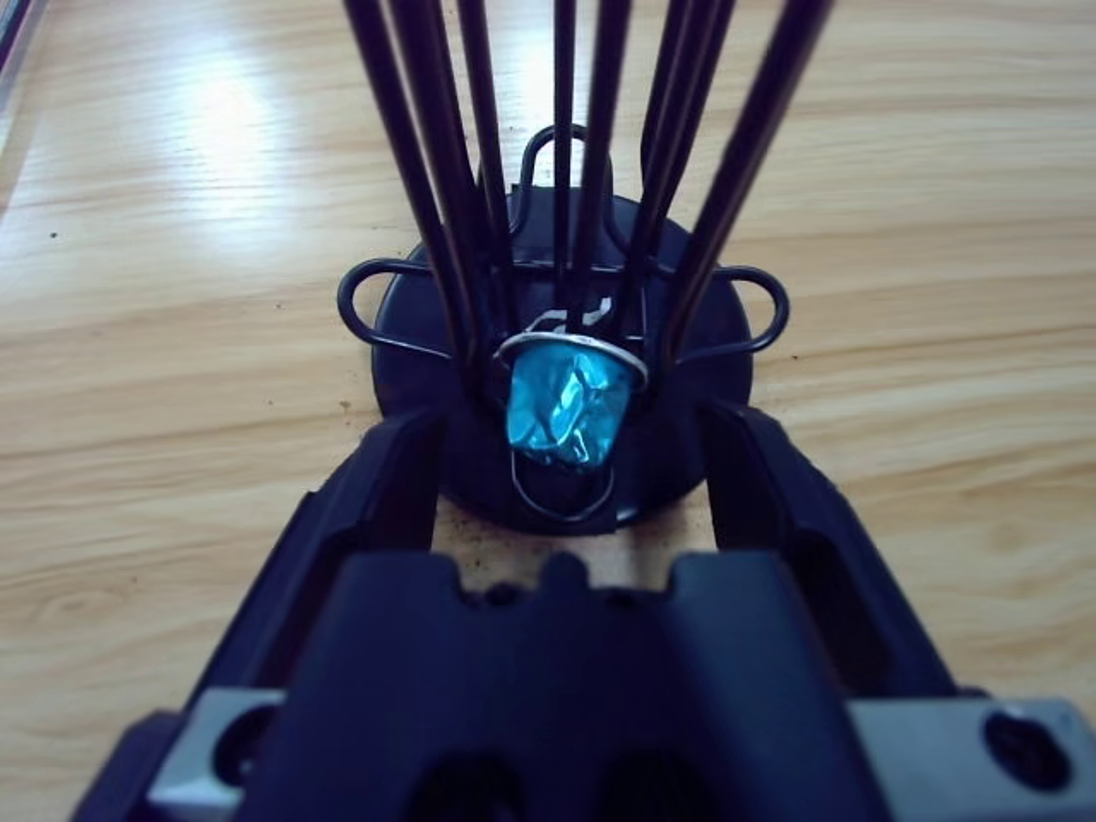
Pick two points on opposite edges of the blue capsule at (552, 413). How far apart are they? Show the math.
Actual span ≈ 2.9 cm
Edges: (535, 459), (584, 336)
Span in pixels = √((584 − 535)² + (459 − 336)²) = 132 px
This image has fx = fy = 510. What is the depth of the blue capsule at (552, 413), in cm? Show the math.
Depth = focal length × actual span / span in pixels = 510 × 2.9 / 132 = 11.2 cm
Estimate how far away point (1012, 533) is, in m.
0.145
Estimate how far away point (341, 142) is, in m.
0.175
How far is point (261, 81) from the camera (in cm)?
18.2
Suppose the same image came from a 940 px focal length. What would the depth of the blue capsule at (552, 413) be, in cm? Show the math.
Depth = focal length × actual span / span in pixels = 940 × 2.9 / 132 = 20.7 cm
